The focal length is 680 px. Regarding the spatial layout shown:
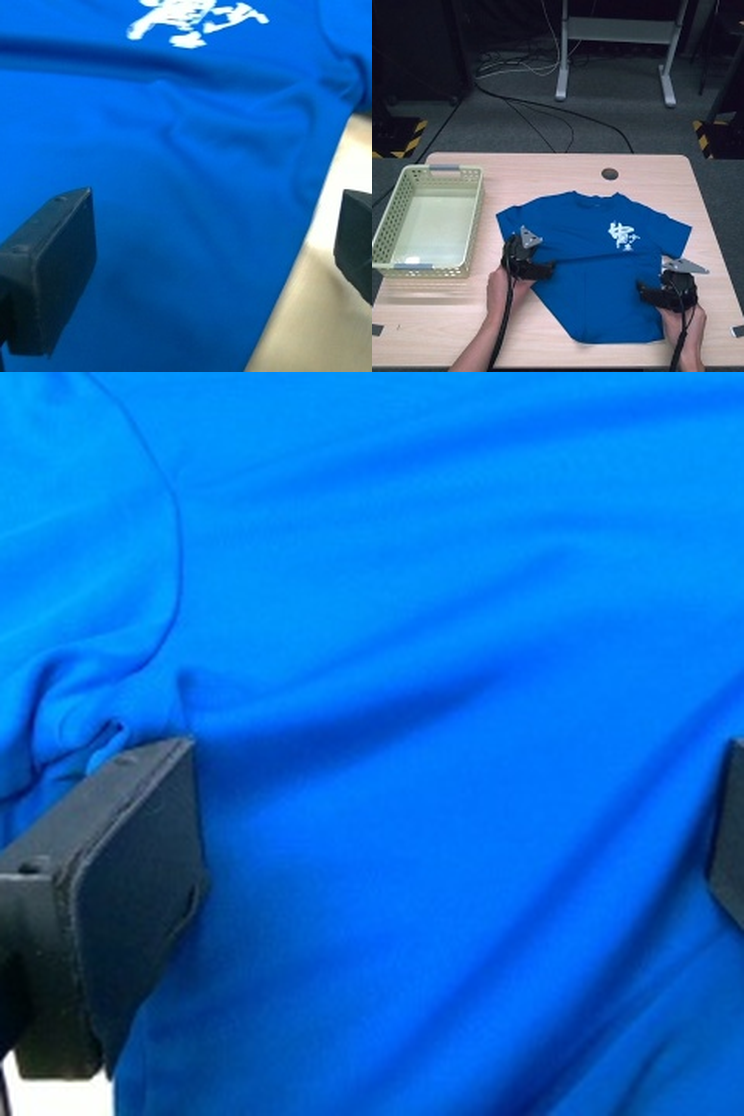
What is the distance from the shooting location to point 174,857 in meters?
0.083

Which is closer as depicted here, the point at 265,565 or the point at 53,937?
the point at 53,937

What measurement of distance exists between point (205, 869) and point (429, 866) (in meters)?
0.030

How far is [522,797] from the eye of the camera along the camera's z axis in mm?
93

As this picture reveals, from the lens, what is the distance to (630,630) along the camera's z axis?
0.107 metres

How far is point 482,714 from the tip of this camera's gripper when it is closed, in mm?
18

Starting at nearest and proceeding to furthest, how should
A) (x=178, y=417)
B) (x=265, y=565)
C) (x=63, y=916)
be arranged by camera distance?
1. (x=63, y=916)
2. (x=265, y=565)
3. (x=178, y=417)

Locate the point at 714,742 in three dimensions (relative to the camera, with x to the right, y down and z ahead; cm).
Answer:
(5.0, 0.0, 9.5)

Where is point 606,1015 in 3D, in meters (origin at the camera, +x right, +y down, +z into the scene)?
(0.029, 0.034, 0.083)

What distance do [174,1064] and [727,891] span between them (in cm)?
7.3

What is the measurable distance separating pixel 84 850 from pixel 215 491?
0.268 ft

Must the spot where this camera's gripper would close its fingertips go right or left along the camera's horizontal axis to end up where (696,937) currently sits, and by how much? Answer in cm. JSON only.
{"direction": "right", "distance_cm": 2.9}

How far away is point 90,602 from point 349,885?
59 millimetres

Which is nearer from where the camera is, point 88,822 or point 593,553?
point 88,822

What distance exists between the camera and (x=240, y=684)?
0.099m

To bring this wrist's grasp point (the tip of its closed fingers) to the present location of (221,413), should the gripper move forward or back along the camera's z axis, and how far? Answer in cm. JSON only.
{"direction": "forward", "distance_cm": 3.0}

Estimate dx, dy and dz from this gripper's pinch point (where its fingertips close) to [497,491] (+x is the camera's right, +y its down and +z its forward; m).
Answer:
(0.010, -0.056, 0.015)

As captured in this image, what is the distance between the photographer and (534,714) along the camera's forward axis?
99mm

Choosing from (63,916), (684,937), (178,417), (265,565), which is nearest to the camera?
(63,916)

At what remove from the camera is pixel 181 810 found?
85mm

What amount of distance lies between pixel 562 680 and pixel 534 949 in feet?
0.133

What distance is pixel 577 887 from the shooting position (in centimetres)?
8.8

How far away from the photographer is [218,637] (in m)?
0.103

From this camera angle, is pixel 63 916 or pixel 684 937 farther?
pixel 684 937

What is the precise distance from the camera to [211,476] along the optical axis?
12.8 cm

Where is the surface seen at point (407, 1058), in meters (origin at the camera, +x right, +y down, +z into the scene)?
(0.004, 0.038, 0.080)

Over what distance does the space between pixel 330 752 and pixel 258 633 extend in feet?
0.075
